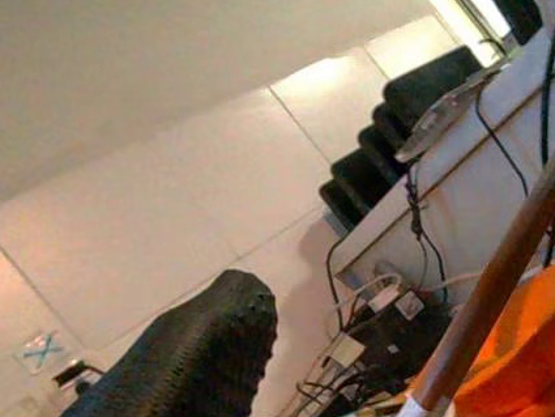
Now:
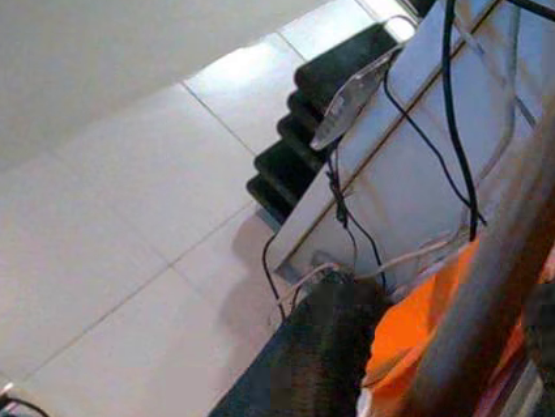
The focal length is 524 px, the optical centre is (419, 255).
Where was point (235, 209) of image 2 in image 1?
[306, 211]
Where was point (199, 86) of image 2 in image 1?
[284, 92]
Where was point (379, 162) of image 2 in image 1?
[458, 179]
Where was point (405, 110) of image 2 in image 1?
[492, 130]
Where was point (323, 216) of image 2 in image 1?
[392, 226]
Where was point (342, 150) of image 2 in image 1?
[423, 165]
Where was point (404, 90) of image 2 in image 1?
[494, 112]
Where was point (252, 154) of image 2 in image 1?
[328, 161]
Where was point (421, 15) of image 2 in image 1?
[520, 40]
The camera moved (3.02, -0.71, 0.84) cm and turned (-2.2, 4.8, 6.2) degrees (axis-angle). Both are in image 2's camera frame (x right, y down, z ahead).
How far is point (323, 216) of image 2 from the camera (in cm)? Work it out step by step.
Same point in image 1: (392, 226)
Lens distortion: small
Corrected for the turn = (392, 226) rotated by (2.2, -4.8, -6.2) degrees = (344, 211)
Disparity in x = 344 − 323 = 21 px
Pixels from centre = 344 − 419 = -75 px
Depth = (focal length × move right − pixels from centre × move ahead) ÷ disparity = (524 × 3.02 − (-75) × 0.84) ÷ 21 = (1582.48 − (-63)) ÷ 21 = 1645.48 ÷ 21 = 78.4 cm
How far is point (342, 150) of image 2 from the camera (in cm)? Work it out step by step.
Same point in image 1: (423, 165)
Lens distortion: small
Corrected for the turn = (423, 165) rotated by (2.2, -4.8, -6.2) degrees = (368, 146)
Disparity in x = 368 − 342 = 26 px
Pixels from centre = 368 − 419 = -51 px
Depth = (focal length × move right − pixels from centre × move ahead) ÷ disparity = (524 × 3.02 − (-51) × 0.84) ÷ 26 = (1582.48 − (-42.84)) ÷ 26 = 1625.32 ÷ 26 = 62.5 cm
